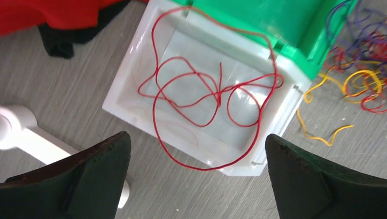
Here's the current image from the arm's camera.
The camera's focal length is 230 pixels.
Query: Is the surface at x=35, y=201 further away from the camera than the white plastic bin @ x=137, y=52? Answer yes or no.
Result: no
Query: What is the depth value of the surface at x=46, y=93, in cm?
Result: 31.9cm
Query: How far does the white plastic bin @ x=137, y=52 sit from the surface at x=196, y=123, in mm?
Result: 118mm
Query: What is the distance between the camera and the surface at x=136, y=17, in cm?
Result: 29.3cm
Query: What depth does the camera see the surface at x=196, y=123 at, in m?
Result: 0.292m
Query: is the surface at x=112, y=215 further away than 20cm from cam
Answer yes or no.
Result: no
